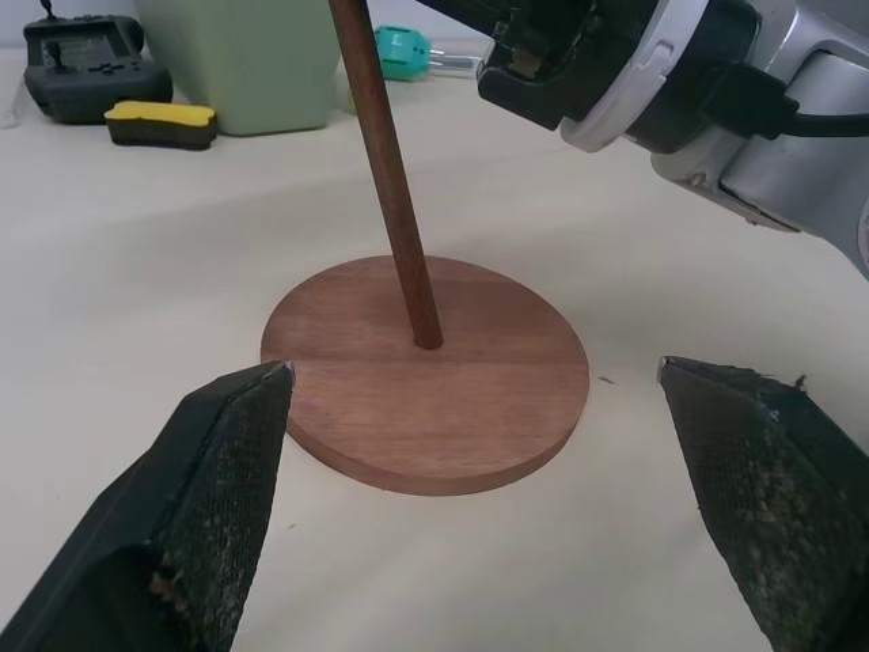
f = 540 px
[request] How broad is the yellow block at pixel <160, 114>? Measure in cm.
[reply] 3.2 centimeters
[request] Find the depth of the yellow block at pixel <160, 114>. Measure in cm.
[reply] 38.2 centimeters
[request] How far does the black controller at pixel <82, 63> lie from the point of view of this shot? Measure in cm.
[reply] 40.7 centimeters
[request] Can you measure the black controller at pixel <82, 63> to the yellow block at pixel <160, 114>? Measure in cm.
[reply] 9.3 centimeters
